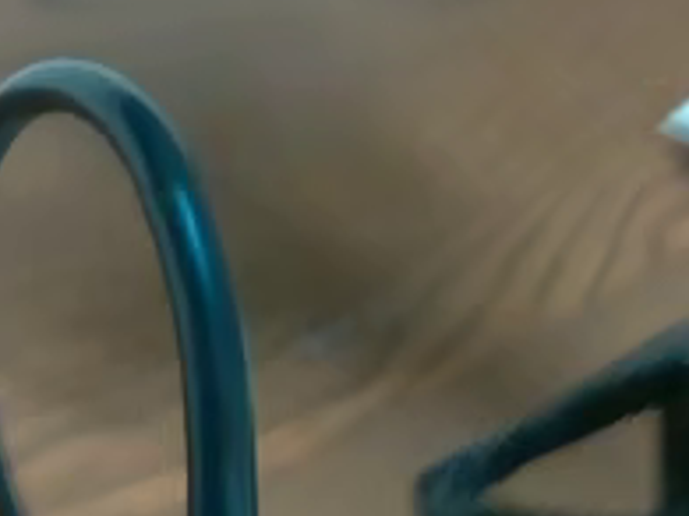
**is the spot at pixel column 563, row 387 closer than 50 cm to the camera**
nope

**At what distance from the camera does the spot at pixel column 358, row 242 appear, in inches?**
22.8 in

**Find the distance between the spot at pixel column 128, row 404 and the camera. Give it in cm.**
47.1 cm

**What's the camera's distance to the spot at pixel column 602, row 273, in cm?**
66.0 cm

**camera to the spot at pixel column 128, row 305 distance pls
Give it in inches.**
19.5 in

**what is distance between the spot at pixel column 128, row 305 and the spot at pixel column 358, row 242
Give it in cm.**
13.4 cm

